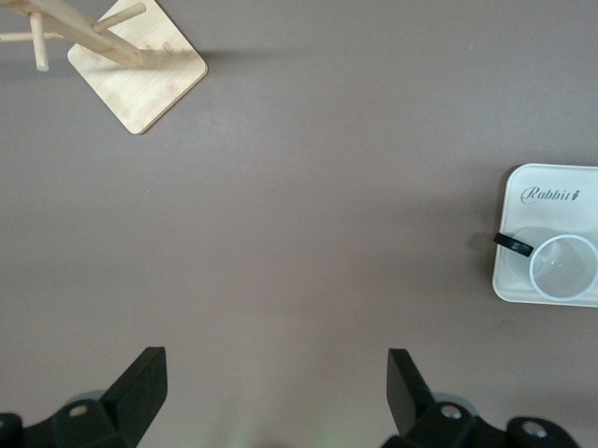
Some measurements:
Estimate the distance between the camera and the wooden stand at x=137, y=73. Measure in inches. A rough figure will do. Roughly 23 inches.
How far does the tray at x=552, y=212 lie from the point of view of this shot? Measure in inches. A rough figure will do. Roughly 23 inches.
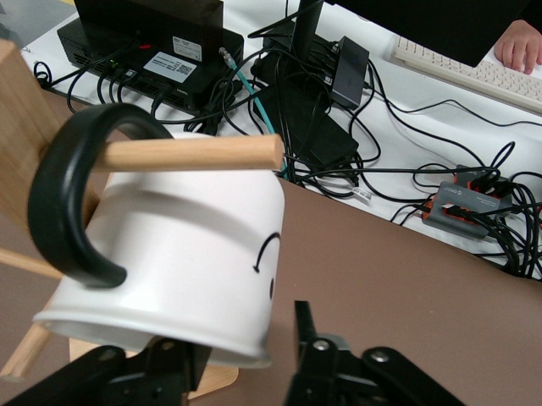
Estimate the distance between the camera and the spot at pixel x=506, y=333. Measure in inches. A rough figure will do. Roughly 17 inches.
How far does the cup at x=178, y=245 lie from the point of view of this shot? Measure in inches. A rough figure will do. Roughly 5 inches.
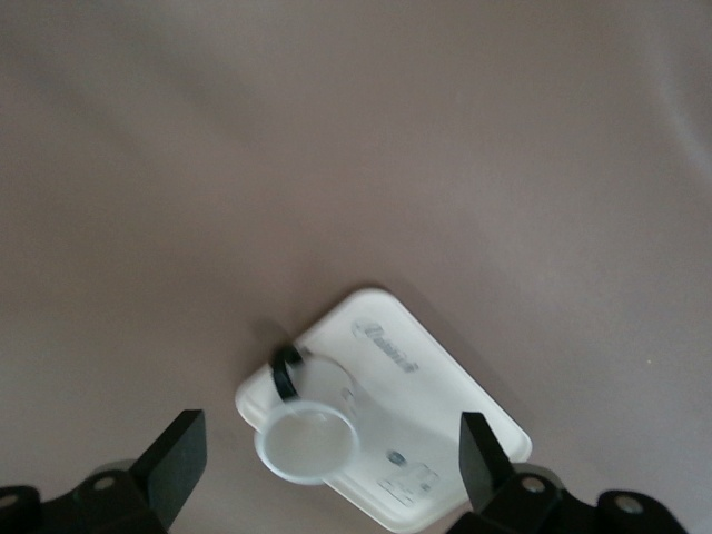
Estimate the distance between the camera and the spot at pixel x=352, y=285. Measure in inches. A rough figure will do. Roughly 17 inches.
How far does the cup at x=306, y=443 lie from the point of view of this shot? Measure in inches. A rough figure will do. Roughly 18 inches.
